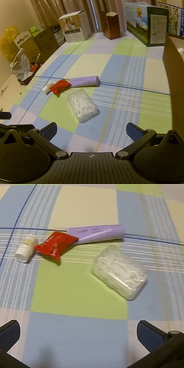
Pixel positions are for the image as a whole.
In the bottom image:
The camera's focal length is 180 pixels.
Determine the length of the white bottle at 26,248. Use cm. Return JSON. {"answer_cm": 5.2}
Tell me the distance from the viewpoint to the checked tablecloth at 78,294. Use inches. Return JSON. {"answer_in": 11.1}
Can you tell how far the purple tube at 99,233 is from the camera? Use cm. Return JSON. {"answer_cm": 32.9}
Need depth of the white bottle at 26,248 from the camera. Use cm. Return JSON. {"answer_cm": 29.4}
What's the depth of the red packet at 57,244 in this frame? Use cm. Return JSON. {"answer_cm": 29.7}
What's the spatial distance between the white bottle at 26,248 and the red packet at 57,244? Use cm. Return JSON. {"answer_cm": 5.3}
